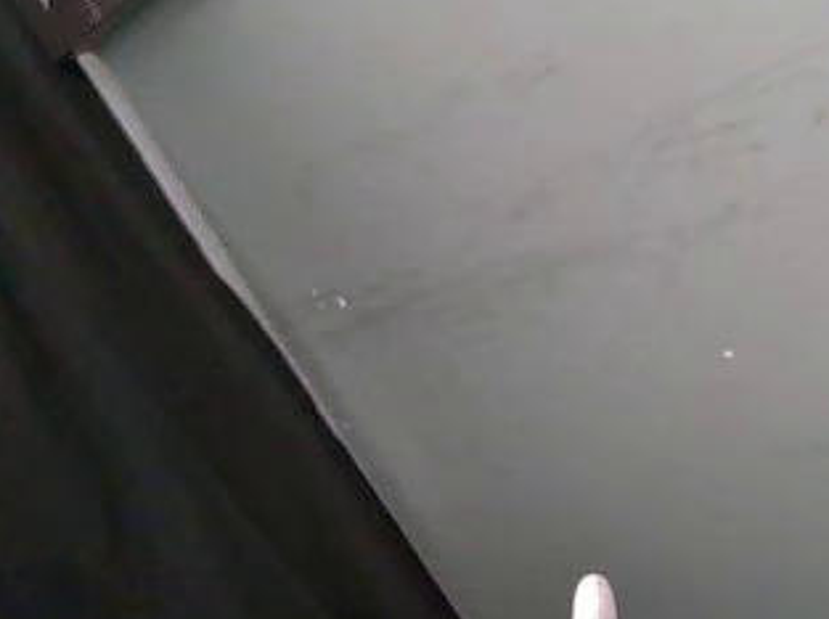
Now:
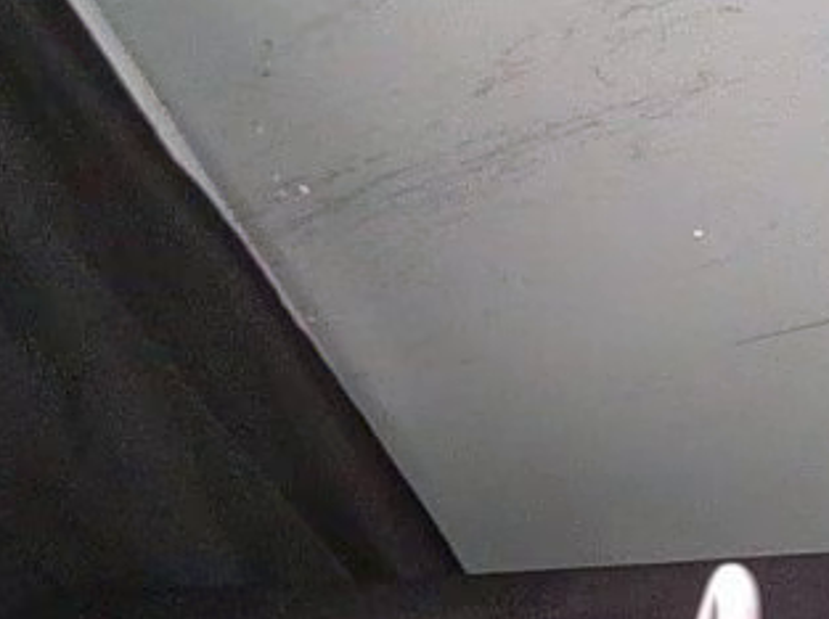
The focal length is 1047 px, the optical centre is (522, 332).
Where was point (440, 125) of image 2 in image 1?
[477, 246]
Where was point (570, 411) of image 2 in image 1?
[601, 520]
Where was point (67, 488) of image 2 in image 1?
[105, 594]
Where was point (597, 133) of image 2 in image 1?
[629, 258]
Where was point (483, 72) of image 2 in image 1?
[518, 198]
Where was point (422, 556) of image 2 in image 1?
out of view
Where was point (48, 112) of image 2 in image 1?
[98, 229]
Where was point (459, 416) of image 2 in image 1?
[490, 523]
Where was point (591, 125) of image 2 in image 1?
[624, 250]
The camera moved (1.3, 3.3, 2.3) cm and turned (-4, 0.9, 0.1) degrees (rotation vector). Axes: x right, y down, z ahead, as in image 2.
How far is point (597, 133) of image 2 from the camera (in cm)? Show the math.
Match in image 1: (629, 258)
Lens distortion: small
With the camera's turn undone = (629, 258) rotated by (4, -0.9, -0.1) degrees = (613, 184)
Shift in y = 184 − 133 = 51 px
Pixels from centre = 184 − 332 = -148 px
Depth = (focal length × move down − pixels from centre × move ahead) / shift = (1047 × 3.3 − (-148) × 2.3) / 51 = (3455.1 − (-340.4)) / 51 = 3795.5 / 51 = 74.4 cm
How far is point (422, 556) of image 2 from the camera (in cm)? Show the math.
Match in image 1: out of view, so can't triangulate
Depth ≈ 104.9 cm
